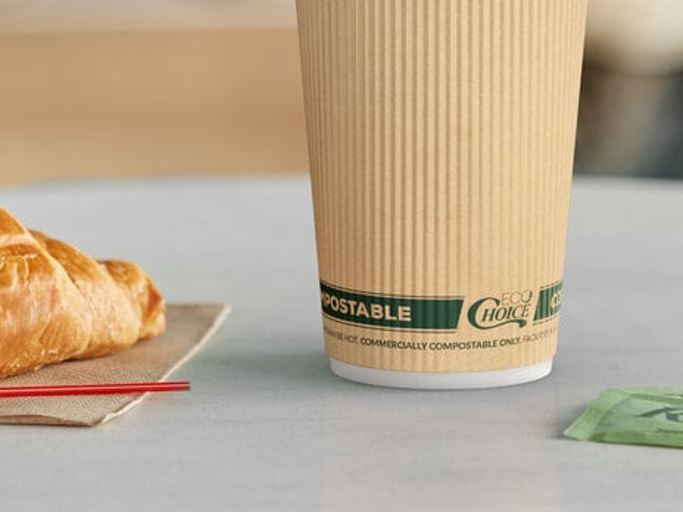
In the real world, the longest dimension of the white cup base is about 5.6 cm.
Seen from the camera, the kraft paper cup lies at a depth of 71.9 cm.
